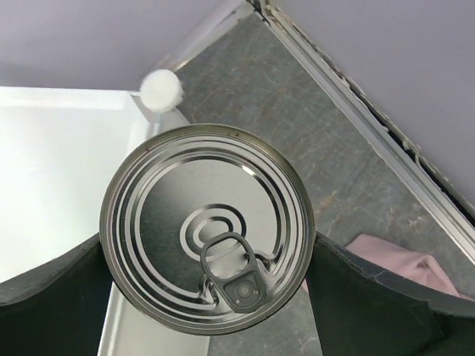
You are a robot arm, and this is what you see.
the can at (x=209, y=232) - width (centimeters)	8.0
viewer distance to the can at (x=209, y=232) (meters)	0.128
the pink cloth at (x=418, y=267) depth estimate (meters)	0.423
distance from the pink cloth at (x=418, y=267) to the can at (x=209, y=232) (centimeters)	40.3
